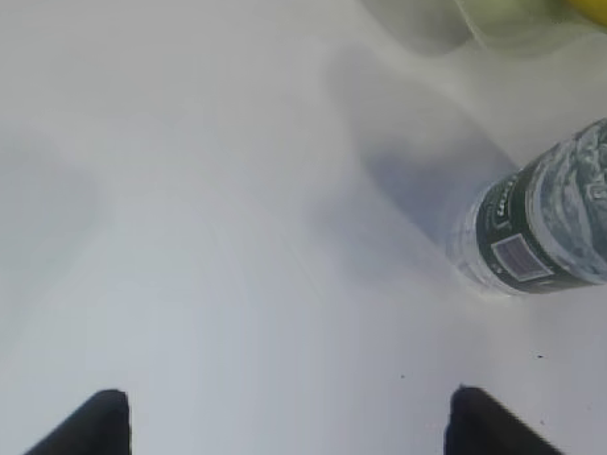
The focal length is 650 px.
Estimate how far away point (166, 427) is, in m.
0.311
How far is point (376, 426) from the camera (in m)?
0.319
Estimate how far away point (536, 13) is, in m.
0.355
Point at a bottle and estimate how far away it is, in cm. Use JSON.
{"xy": [602, 210], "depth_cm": 21.9}
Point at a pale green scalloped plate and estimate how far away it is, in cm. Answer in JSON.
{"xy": [515, 12], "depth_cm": 35.5}
